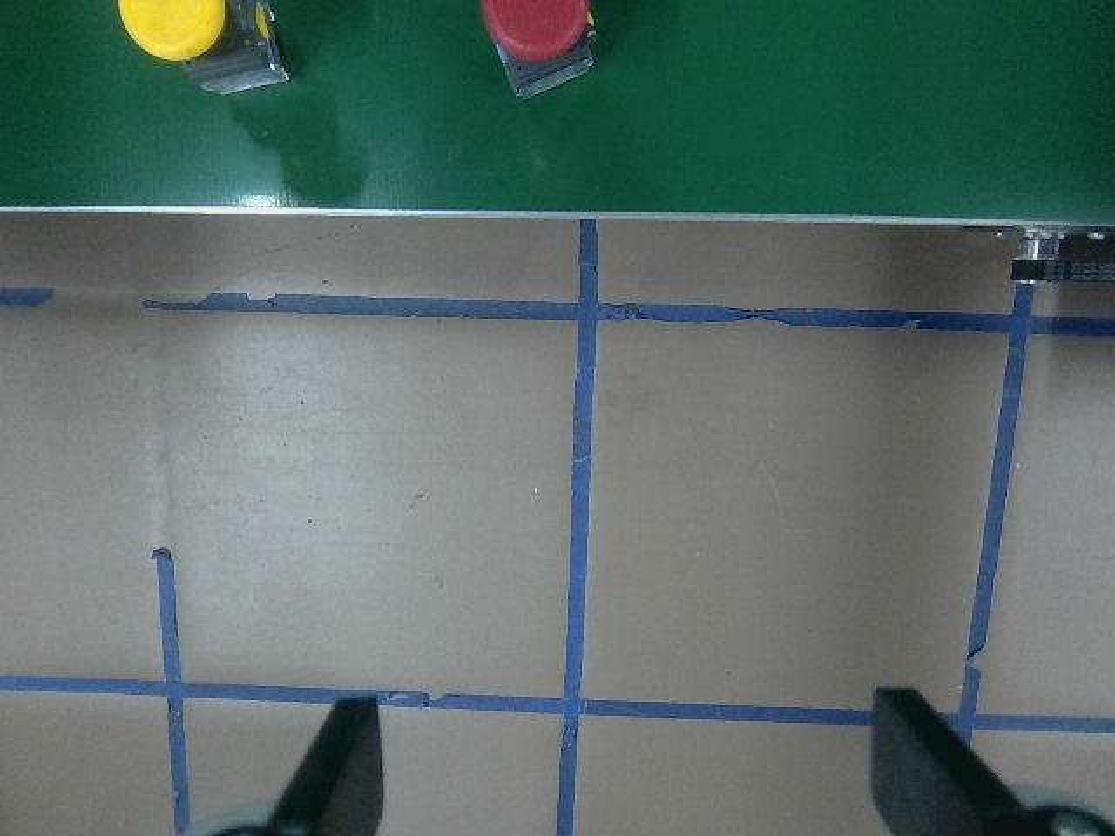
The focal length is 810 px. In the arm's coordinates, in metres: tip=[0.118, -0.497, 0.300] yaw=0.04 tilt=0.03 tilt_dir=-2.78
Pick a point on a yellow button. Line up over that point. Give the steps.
Yellow button: at (176, 30)
Spot straight below the gripper: (598, 454)
Offset right in the image: about -0.160 m
Offset up in the image: about 0.191 m
Image right, in the arm's axes = (cos(yaw), sin(yaw)) = (cos(0.04), sin(0.04)) = (0.999, 0.040)
Image up, in the arm's axes = (-sin(yaw), cos(yaw)) = (-0.040, 0.999)
Move = offset right * image right + offset up * image up = -0.160 * (0.999, 0.040) + 0.191 * (-0.040, 0.999) = (-0.167, 0.184) m
Target = tip + move = (0.118, -0.497) + (-0.167, 0.184) = (-0.049, -0.313) m
Length of the move = sqrt((-0.167)^2 + 0.184^2) = 0.248 m
Already lined up (within 0.02 m)? 0.248 >= 0.02, so no
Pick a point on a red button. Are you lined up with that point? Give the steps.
Red button: at (535, 30)
Spot straight below the gripper: (598, 454)
Offset right in the image: about -0.023 m
Offset up in the image: about 0.189 m
Image right, in the arm's axes = (cos(yaw), sin(yaw)) = (cos(0.04), sin(0.04)) = (0.999, 0.040)
Image up, in the arm's axes = (-sin(yaw), cos(yaw)) = (-0.040, 0.999)
Move = offset right * image right + offset up * image up = -0.023 * (0.999, 0.040) + 0.189 * (-0.040, 0.999) = (-0.031, 0.188) m
Target = tip + move = (0.118, -0.497) + (-0.031, 0.188) = (0.087, -0.309) m
Length of the move = sqrt((-0.031)^2 + 0.188^2) = 0.191 m
Lined up (within 0.02 m)? 0.191 >= 0.02, so no
